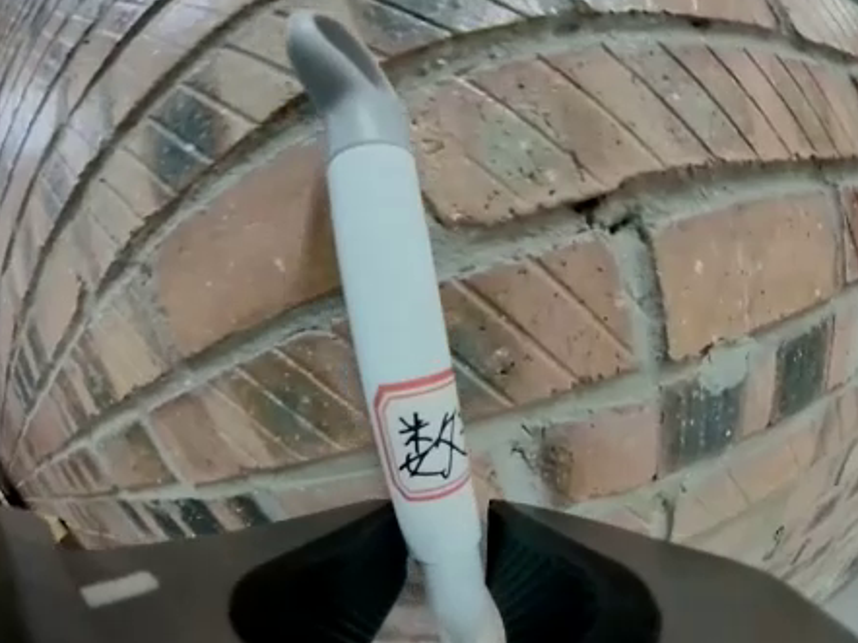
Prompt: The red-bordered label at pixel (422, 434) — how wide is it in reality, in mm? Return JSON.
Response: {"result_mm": 21}

